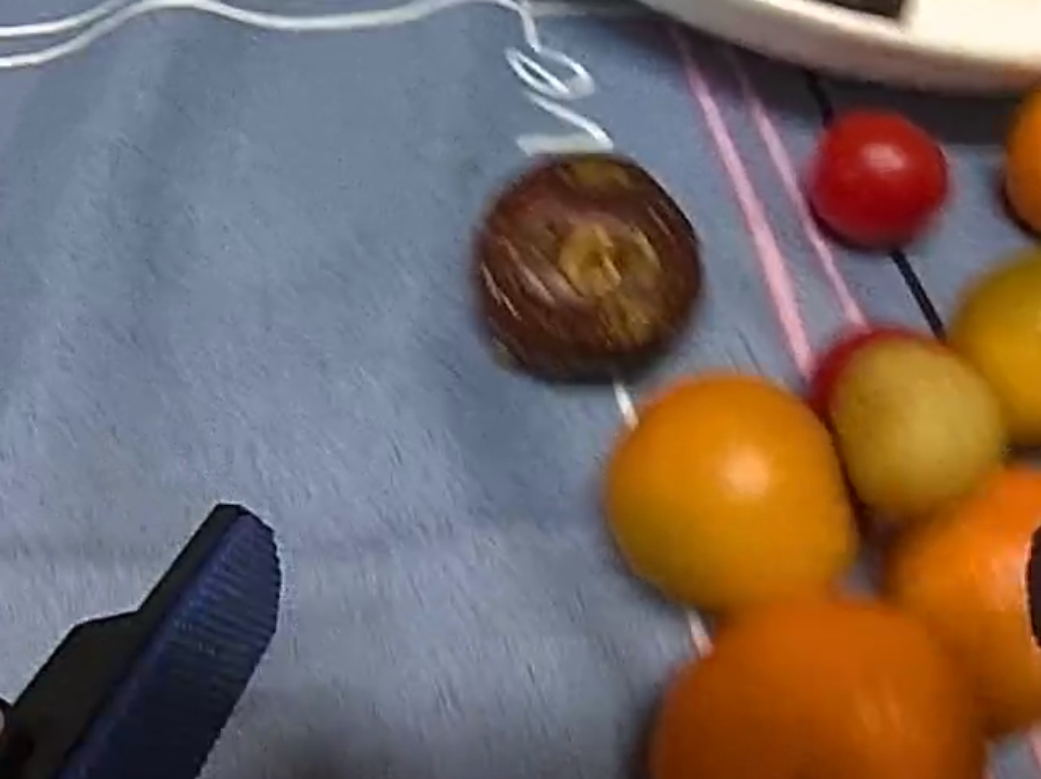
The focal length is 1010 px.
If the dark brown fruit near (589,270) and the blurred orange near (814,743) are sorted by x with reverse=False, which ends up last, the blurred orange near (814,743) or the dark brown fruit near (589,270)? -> the blurred orange
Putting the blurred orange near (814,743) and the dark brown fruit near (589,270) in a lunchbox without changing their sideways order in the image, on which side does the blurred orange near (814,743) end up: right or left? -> right
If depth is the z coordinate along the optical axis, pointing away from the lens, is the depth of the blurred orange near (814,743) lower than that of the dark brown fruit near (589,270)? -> yes
